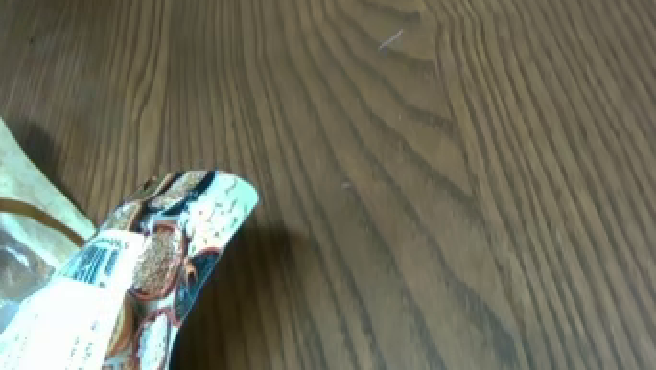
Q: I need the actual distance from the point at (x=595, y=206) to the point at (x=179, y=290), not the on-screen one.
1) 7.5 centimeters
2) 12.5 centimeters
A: 2
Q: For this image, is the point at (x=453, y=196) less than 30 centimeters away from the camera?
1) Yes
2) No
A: 1
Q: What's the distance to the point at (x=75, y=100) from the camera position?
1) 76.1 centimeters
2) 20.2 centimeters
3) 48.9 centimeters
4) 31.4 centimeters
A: 4
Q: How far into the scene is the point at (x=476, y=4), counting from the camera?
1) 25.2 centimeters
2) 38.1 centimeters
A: 1
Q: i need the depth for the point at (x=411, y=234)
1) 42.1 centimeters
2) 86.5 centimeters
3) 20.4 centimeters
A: 3
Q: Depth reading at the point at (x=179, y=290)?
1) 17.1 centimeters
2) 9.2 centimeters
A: 1
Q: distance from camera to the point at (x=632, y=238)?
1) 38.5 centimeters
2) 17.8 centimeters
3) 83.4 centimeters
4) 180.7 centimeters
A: 2
